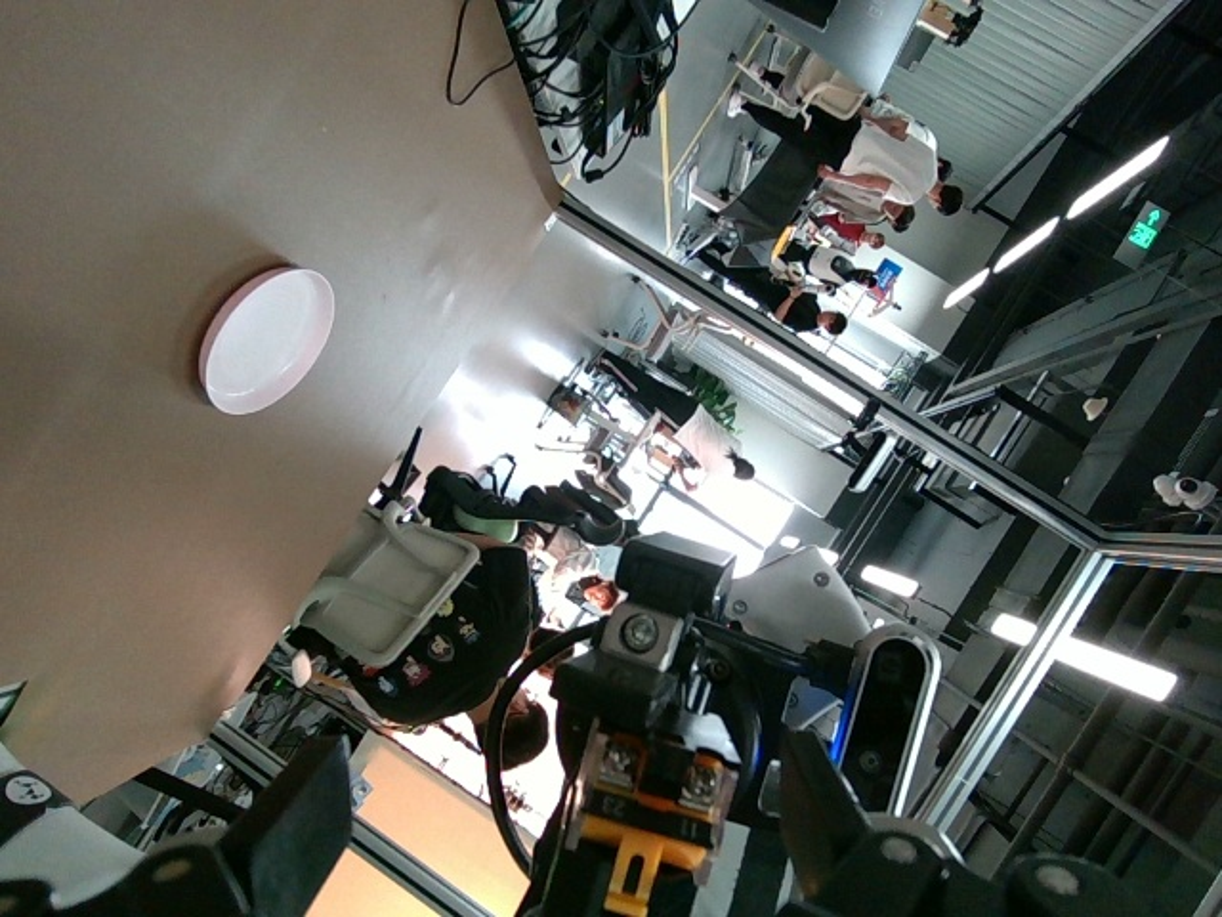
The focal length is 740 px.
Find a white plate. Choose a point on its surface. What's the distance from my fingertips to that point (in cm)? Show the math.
Where the fingertips would meet: at (570, 746), depth: about 16.4 cm
White plate: at (270, 333), depth: about 82.2 cm
Forward = object depth - fingertip depth = 82.2 - 16.4 = 65.8 cm
Right of the fingertips: about -37.7 cm
Down from the fingertips: about -21.1 cm
Straight-line distance = sqrt(forward^2 + right^2 + down^2) = sqrt(65.8^2 + (-37.7)^2 + (-21.1)^2) = 78.7 cm
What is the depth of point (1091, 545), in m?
1.214
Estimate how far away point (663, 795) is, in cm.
17.2
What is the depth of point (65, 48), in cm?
47.6
